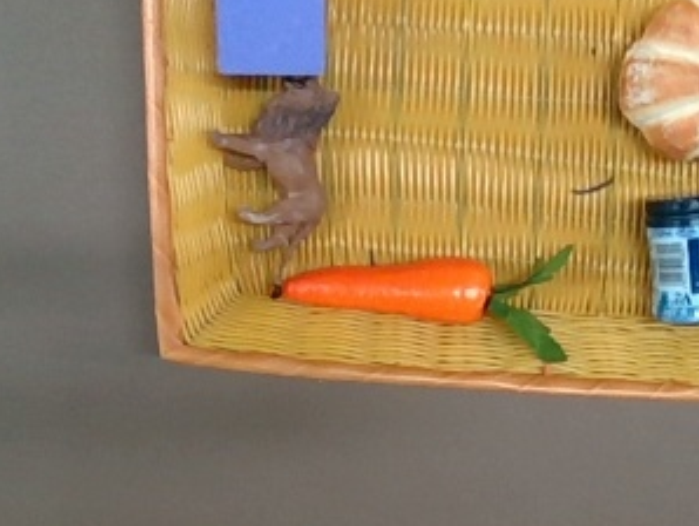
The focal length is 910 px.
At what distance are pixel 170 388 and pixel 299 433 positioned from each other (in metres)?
0.09

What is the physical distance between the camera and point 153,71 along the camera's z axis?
51.7cm

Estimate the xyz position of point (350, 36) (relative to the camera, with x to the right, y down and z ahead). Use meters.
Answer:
(0.001, -0.138, 0.568)

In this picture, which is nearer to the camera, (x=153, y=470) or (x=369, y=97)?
(x=369, y=97)

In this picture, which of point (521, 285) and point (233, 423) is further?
point (233, 423)

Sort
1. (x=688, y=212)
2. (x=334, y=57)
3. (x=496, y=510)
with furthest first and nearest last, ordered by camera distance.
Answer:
(x=496, y=510), (x=334, y=57), (x=688, y=212)

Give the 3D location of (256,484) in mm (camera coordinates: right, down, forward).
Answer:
(-63, 152, 617)

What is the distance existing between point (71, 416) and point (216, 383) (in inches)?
4.03

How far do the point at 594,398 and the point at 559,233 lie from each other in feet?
0.37

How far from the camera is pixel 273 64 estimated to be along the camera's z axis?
515 millimetres

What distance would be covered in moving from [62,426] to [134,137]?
20.1 centimetres

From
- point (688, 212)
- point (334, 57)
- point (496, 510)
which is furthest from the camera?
point (496, 510)

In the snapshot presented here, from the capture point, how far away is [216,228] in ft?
1.90

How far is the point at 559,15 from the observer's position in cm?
55.8

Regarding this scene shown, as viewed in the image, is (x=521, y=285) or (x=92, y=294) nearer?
(x=521, y=285)

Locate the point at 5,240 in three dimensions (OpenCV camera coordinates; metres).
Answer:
(-0.222, -0.013, 0.605)

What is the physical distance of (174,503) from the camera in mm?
623

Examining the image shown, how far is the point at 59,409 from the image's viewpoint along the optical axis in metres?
0.62

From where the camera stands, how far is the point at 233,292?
59.1cm

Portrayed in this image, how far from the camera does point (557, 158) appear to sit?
0.57 m

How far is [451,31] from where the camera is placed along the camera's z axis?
1.851ft

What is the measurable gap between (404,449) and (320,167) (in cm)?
19.5

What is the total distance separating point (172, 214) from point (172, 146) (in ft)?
0.13
